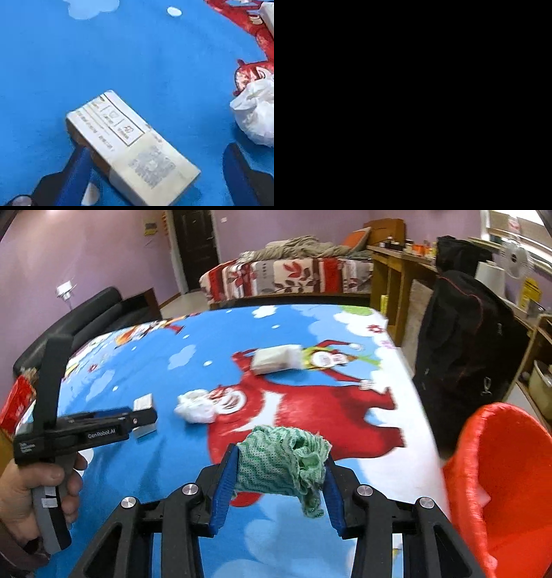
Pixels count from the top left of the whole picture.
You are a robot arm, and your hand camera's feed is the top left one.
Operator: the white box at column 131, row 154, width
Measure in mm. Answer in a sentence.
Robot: The estimated width of the white box at column 131, row 154 is 33 millimeters.
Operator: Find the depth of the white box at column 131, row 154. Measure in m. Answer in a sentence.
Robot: The white box at column 131, row 154 appears at a camera distance of 0.124 meters.
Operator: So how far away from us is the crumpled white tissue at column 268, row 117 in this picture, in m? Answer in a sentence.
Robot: Relative to the camera, the crumpled white tissue at column 268, row 117 sits at a depth of 0.140 meters.
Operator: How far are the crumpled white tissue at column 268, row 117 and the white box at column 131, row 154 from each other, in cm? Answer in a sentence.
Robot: The estimated distance from the white box at column 131, row 154 to the crumpled white tissue at column 268, row 117 is 7.7 centimeters.
